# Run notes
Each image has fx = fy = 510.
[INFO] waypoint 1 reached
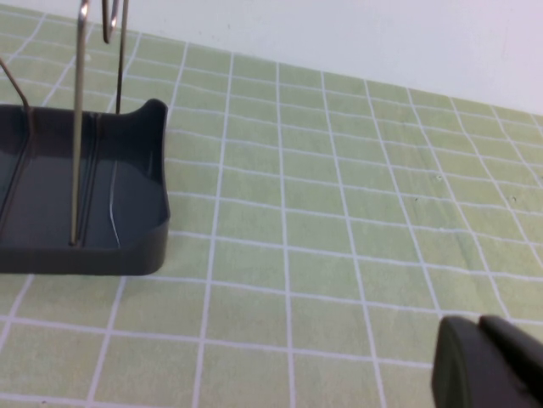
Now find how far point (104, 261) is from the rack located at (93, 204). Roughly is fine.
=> ~6 cm.
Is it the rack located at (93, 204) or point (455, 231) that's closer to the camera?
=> The rack located at (93, 204).
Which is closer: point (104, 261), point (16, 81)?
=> Point (104, 261).
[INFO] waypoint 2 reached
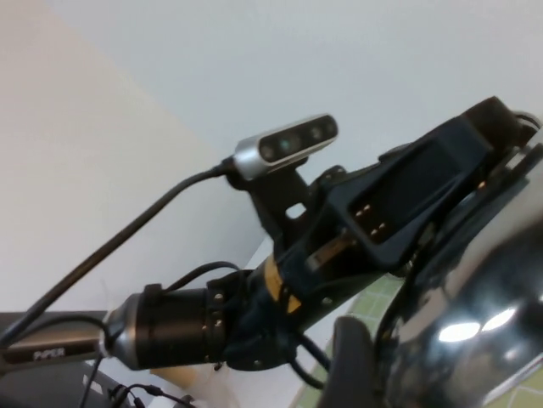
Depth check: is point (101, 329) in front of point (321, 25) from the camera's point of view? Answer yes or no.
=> Yes.
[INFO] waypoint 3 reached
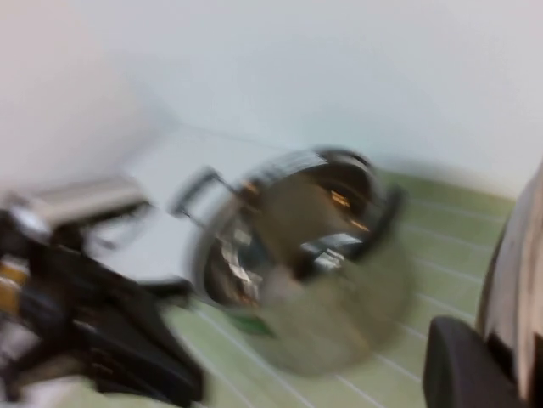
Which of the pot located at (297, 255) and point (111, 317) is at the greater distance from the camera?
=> The pot located at (297, 255).
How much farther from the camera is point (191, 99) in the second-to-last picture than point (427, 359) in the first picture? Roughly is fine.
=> 102 cm.
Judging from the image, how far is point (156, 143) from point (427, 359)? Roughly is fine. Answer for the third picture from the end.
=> ~24 cm.
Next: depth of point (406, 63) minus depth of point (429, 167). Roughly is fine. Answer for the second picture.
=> ~55 cm.
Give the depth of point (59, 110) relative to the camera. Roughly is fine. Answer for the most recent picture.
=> ~135 cm.
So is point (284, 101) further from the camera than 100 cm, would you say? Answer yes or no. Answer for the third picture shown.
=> No.
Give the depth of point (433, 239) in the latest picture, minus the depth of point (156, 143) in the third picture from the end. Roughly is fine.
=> 21 cm.
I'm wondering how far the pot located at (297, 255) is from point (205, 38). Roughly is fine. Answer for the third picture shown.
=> ~45 cm.
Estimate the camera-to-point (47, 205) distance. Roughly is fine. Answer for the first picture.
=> ~32 cm.
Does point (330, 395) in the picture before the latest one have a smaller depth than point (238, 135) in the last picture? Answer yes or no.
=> Yes.
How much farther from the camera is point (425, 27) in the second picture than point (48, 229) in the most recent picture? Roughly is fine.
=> 40 cm.
